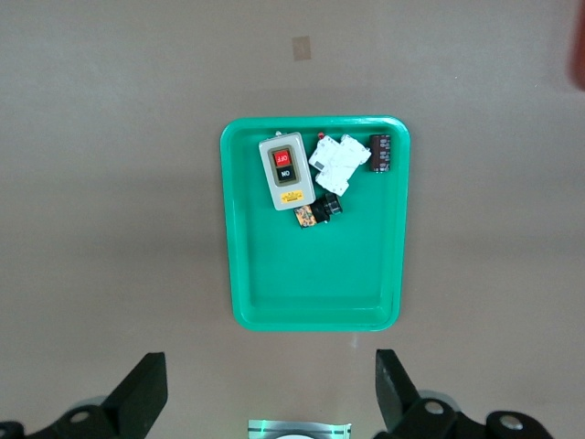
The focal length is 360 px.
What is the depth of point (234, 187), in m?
0.510
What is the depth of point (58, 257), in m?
0.584
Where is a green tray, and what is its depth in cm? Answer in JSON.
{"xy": [330, 276], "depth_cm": 57.2}
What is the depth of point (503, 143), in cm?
50.3
